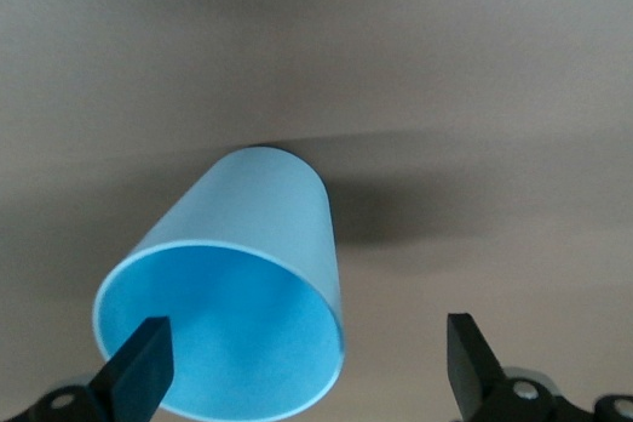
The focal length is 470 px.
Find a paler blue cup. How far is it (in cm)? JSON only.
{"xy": [237, 263], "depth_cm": 21.1}
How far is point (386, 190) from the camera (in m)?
0.211
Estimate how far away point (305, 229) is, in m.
0.152
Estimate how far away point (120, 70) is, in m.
0.191
